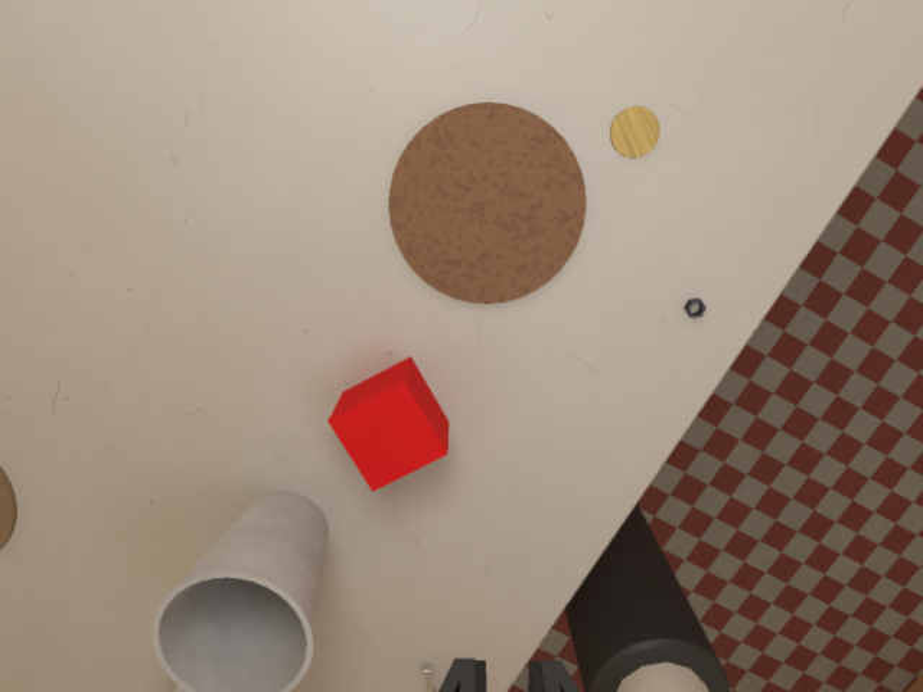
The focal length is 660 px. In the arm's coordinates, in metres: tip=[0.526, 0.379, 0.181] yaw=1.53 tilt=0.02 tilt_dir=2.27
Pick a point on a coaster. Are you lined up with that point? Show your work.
Coaster: pixel (488, 202)
Where the gripper would land: (475, 345)
Gap right in the image ≈ 0.005 m
Gap up in the image ≈ 0.079 m
Image right, in the arm's axes = (cos(yaw), sin(yaw)) = (cos(1.53), sin(1.53)) = (0.041, 0.999)
Image up, in the arm's axes = (-sin(yaw), cos(yaw)) = (-0.999, 0.041)
Move = gap right × image right + gap up × image up = 0.005 × (0.041, 0.999) + 0.079 × (-0.999, 0.041) = (-0.079, 0.008) m
New position = tip + move = (0.526, 0.379) + (-0.079, 0.008) = (0.447, 0.387) m
Length of the move = √((-0.079)² + 0.008²) = 0.079 m
Lined up (within 0.02 m)? 0.079 ≥ 0.02, so no
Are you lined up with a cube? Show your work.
Cube: pixel (391, 424)
Where the gripper would land: (475, 345)
Gap right in the image ≈ -0.043 m
Gap up in the image ≈ -0.030 m
Image right, in the arm's axes = (cos(yaw), sin(yaw)) = (cos(1.53), sin(1.53)) = (0.041, 0.999)
Image up, in the arm's axes = (-sin(yaw), cos(yaw)) = (-0.999, 0.041)
Move = gap right × image right + gap up × image up = -0.043 × (0.041, 0.999) + (-0.030) × (-0.999, 0.041) = (0.028, -0.044) m
New position = tip + move = (0.526, 0.379) + (0.028, -0.044) = (0.554, 0.335) m
Length of the move = √(0.028² + (-0.044)²) = 0.052 m
Lined up (within 0.02 m)? 0.052 ≥ 0.02, so no
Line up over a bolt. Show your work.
Bolt: pixel (429, 675)
Where the gripper would land: (475, 345)
Gap right in the image ≈ -0.025 m
Gap up in the image ≈ -0.218 m
Image right, in the arm's axes = (cos(yaw), sin(yaw)) = (cos(1.53), sin(1.53)) = (0.041, 0.999)
Image up, in the arm's axes = (-sin(yaw), cos(yaw)) = (-0.999, 0.041)
Move = gap right × image right + gap up × image up = -0.025 × (0.041, 0.999) + (-0.218) × (-0.999, 0.041) = (0.217, -0.034) m
New position = tip + move = (0.526, 0.379) + (0.217, -0.034) = (0.743, 0.345) m
Length of the move = √(0.217² + (-0.034)²) = 0.220 m
Lined up before moving (within 0.02 m)? 0.220 ≥ 0.02, so no
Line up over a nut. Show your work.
Nut: pixel (700, 310)
Where the gripper would land: (475, 345)
Gap right in the image ≈ 0.124 m
Gap up in the image ≈ 0.023 m
Image right, in the arm's axes = (cos(yaw), sin(yaw)) = (cos(1.53), sin(1.53)) = (0.041, 0.999)
Image up, in the arm's axes = (-sin(yaw), cos(yaw)) = (-0.999, 0.041)
Move = gap right × image right + gap up × image up = 0.124 × (0.041, 0.999) + 0.023 × (-0.999, 0.041) = (-0.018, 0.125) m
New position = tip + move = (0.526, 0.379) + (-0.018, 0.125) = (0.508, 0.504) m
Length of the move = √((-0.018)² + 0.125²) = 0.126 m
Lined up before moving (within 0.02 m)? 0.126 ≥ 0.02, so no
